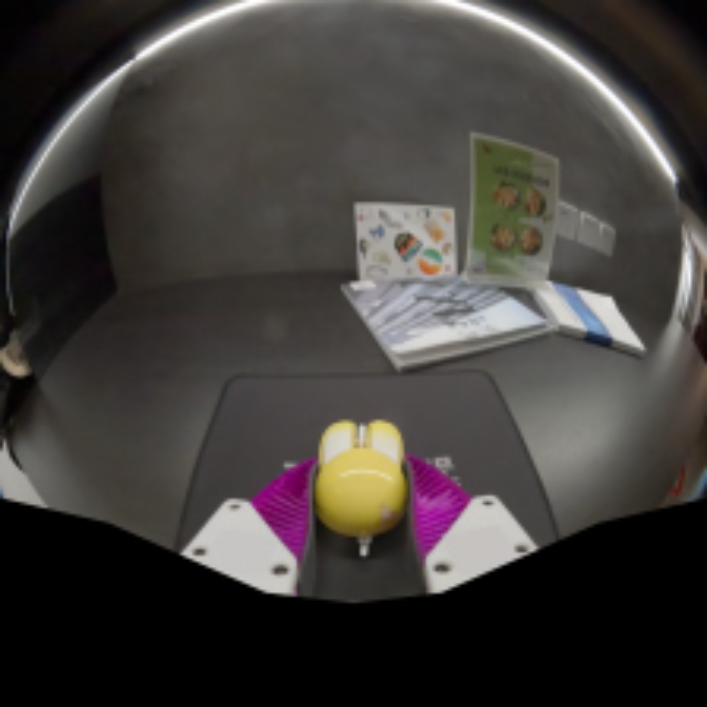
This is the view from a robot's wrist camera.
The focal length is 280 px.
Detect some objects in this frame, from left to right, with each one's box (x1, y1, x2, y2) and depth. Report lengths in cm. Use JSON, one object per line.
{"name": "black mat", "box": [180, 372, 556, 600], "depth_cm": 24.1}
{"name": "white and blue booklet", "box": [344, 275, 556, 372], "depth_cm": 37.5}
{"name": "magazine", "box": [354, 202, 458, 281], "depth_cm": 49.1}
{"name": "magazine", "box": [467, 133, 559, 287], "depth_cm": 38.6}
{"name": "white wall socket", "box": [556, 202, 581, 240], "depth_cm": 47.2}

